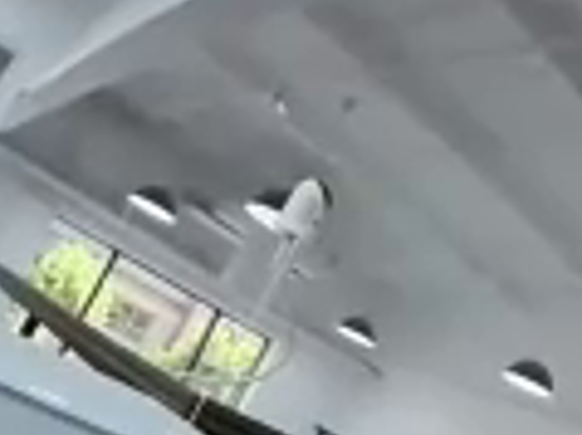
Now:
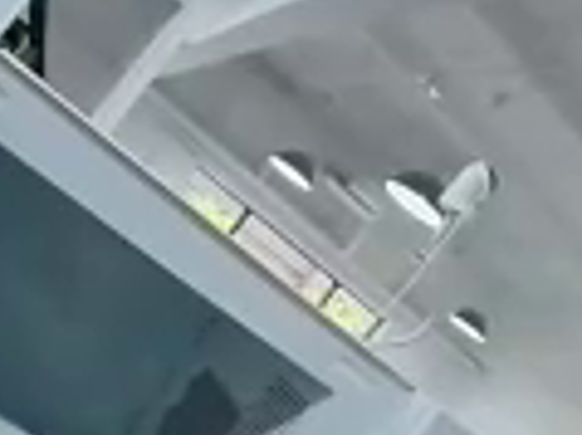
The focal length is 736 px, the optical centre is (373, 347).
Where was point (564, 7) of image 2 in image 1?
[396, 3]
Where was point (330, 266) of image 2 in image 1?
[209, 296]
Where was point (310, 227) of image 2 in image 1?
[182, 259]
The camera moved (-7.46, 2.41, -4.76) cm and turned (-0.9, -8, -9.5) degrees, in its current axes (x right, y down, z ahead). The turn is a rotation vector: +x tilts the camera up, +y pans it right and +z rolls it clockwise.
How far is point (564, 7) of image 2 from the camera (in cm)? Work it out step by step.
Same point in image 1: (396, 3)
Lens distortion: too large to triangulate
Depth ≈ 421.8 cm
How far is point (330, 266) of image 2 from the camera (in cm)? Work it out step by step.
Same point in image 1: (209, 296)
Lens distortion: small
With the camera's turn undone = (209, 296) rotated by (0.9, 8, 9.5) degrees = (325, 268)
Parallax in x = 325 − 330 = -5 px, too small to triangulate
Depth ≈ 697.2 cm
